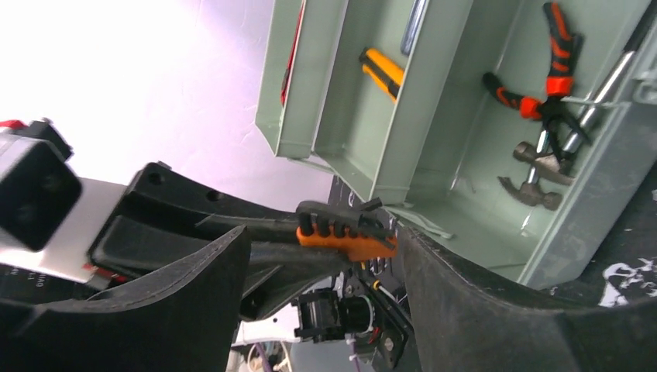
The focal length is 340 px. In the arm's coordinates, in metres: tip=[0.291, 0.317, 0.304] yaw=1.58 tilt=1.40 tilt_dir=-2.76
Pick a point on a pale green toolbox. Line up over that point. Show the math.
Pale green toolbox: pixel (418, 150)
Spot straight below the gripper: (388, 234)
Gap right in the image ≈ -0.101 m, after correcting for the viewing angle (in raw pixels, the point is right of the landing spot)
Gap up in the image ≈ 0.104 m
Image right, in the arm's axes = (cos(yaw), sin(yaw)) = (cos(1.58), sin(1.58)) = (-0.009, 1.000)
Image up, in the arm's axes = (-sin(yaw), cos(yaw)) = (-1.000, -0.009)
Move = gap right × image right + gap up × image up = -0.101 × (-0.009, 1.000) + 0.104 × (-1.000, -0.009) = (-0.103, -0.102) m
Target = tip + move = (0.291, 0.317) + (-0.103, -0.102) = (0.188, 0.215) m
Length of the move = √((-0.103)² + (-0.102)²) = 0.145 m
Lined up already (within 0.02 m)? 0.145 ≥ 0.02, so no
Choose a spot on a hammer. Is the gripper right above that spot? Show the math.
Hammer: pixel (530, 195)
Spot straight below the gripper: (388, 234)
Gap right in the image ≈ -0.069 m, after correcting for the viewing angle (in raw pixels, the point is right of the landing spot)
Gap up in the image ≈ 0.063 m
Image right, in the arm's axes = (cos(yaw), sin(yaw)) = (cos(1.58), sin(1.58)) = (-0.009, 1.000)
Image up, in the arm's axes = (-sin(yaw), cos(yaw)) = (-1.000, -0.009)
Move = gap right × image right + gap up × image up = -0.069 × (-0.009, 1.000) + 0.063 × (-1.000, -0.009) = (-0.062, -0.070) m
Target = tip + move = (0.291, 0.317) + (-0.062, -0.070) = (0.229, 0.247) m
Length of the move = √((-0.062)² + (-0.070)²) = 0.094 m
Lined up (within 0.02 m)? 0.094 ≥ 0.02, so no
